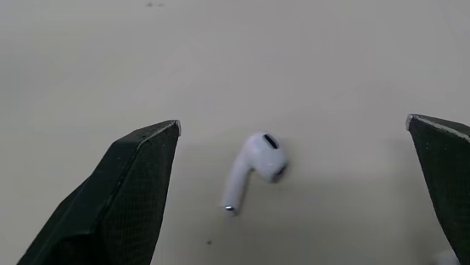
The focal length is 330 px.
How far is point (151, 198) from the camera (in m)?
0.077
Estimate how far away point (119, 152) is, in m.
0.071
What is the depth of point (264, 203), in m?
0.110
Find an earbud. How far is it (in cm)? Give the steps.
Location: (254, 168)
Edge pixels: (225, 190), (280, 145)
Apparent span = √((280 - 225)² + (190 - 145)²) = 71 px
Physical span ≈ 2.4 cm
Distance from the camera = focal length · physical span / apparent span = 330 · 2.4 / 71 = 11.2 cm
